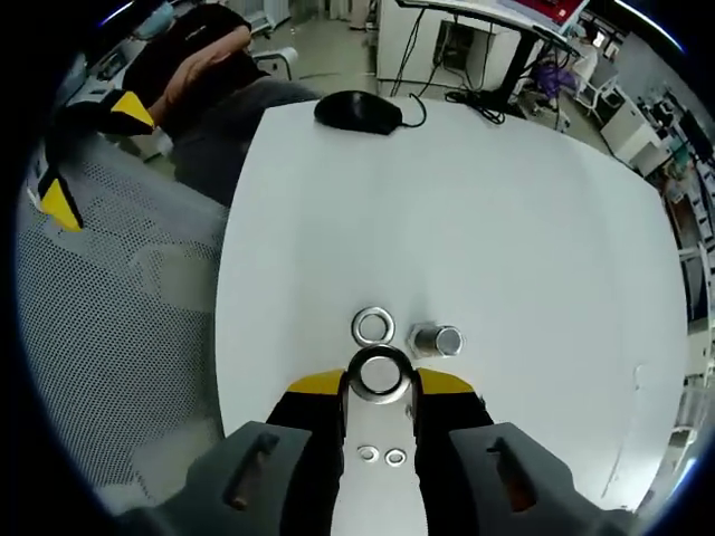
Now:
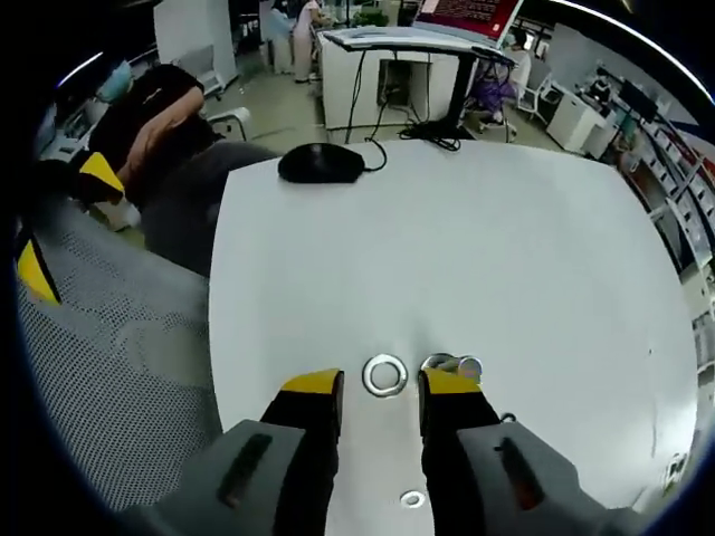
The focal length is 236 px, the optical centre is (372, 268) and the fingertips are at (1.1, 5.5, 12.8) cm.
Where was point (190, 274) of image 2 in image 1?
[212, 203]
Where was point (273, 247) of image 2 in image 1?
[298, 186]
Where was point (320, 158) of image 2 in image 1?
[358, 105]
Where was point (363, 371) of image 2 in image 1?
[353, 322]
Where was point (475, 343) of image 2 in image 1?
[467, 318]
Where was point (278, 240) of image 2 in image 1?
[304, 180]
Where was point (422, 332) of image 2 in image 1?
[421, 298]
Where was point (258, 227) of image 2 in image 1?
[287, 165]
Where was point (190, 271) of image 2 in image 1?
[213, 201]
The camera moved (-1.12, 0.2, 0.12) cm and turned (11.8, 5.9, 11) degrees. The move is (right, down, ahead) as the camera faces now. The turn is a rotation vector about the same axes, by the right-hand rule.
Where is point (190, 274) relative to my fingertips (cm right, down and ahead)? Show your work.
Match in image 1: (212, 203)
Lens distortion: too large to triangulate
Depth: about 19.8 cm
Right of the camera: about -19.5 cm
Down from the camera: about 0.6 cm
From the fingertips = (right, down, depth) - fingertips = (-19.5, 0.6, 19.8) - (1.1, 5.5, 12.8) = (-20.6, -4.9, 7.0) cm
Would the fingertips close on that exact spot? no
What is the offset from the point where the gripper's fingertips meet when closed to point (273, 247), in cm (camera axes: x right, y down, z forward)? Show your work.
Match in image 1: (298, 186)
Lens distortion: small
Without the rotation = (298, 186) rotated by (-11.8, -5.9, -11) degrees = (264, 253)
Disparity in x = 264 - 273 = -9 px, too small to triangulate
Depth: about 22.7 cm
Right of the camera: about -10.2 cm
Down from the camera: about -2.2 cm
From the fingertips = (right, down, depth) - fingertips = (-10.2, -2.2, 22.7) - (1.1, 5.5, 12.8) = (-11.3, -7.7, 9.9) cm
Would the fingertips close on that exact spot? no
